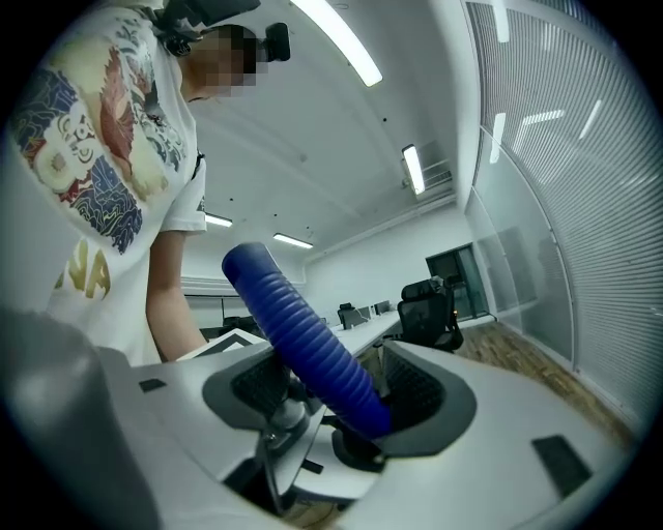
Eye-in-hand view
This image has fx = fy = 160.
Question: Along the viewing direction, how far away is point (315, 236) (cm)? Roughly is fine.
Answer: 496

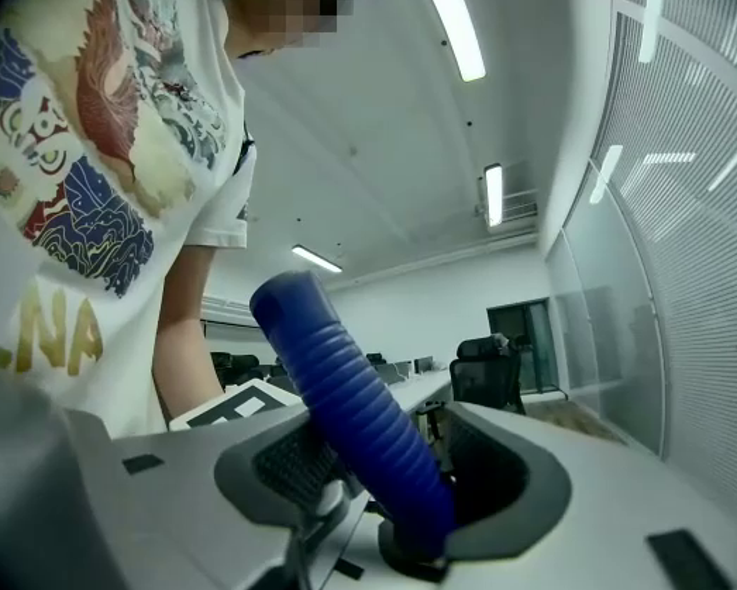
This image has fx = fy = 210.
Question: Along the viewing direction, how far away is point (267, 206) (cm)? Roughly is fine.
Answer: 326

